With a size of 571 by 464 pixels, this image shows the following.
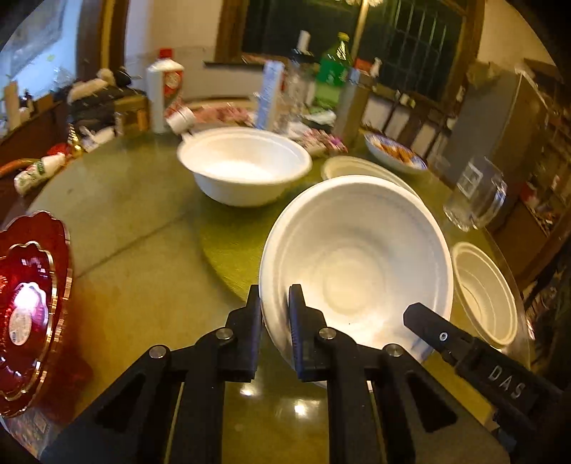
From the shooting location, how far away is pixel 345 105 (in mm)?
417

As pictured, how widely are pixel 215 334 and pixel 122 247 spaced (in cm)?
20.8

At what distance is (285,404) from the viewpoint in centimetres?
14.1

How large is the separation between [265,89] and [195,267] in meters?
0.304

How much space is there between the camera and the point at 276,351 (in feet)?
0.566

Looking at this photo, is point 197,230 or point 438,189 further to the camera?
point 438,189

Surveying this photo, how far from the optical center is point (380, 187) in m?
0.134

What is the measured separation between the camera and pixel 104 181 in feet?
0.936

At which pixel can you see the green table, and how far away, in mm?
(136, 221), 244 mm

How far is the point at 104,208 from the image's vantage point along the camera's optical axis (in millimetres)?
247

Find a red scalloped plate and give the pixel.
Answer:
(29, 307)

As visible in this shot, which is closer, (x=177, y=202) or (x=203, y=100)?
(x=177, y=202)

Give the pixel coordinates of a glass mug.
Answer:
(475, 193)

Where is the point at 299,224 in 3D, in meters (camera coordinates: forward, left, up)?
(0.135, -0.015, 0.006)

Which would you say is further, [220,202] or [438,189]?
[438,189]

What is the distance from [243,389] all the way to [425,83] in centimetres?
216.8

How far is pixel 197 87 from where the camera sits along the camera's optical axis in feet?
4.287

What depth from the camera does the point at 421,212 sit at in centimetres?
12.9

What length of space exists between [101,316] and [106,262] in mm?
67

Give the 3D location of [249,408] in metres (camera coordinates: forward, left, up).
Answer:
(0.134, 0.020, -0.138)
